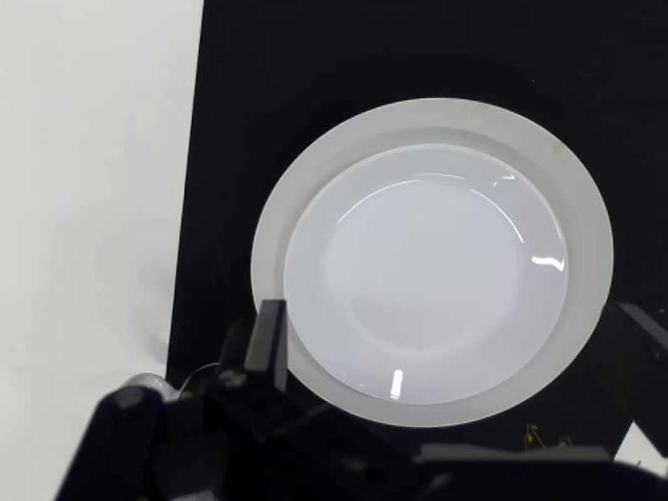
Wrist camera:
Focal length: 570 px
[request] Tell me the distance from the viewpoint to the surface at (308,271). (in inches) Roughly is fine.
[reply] 15
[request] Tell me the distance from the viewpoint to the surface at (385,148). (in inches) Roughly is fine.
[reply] 14
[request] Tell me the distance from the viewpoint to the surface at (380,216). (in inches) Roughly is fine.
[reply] 15
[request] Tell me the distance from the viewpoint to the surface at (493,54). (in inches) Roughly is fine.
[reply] 14
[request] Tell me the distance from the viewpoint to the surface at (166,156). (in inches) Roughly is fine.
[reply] 15
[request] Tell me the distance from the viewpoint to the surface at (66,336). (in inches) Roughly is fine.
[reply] 18
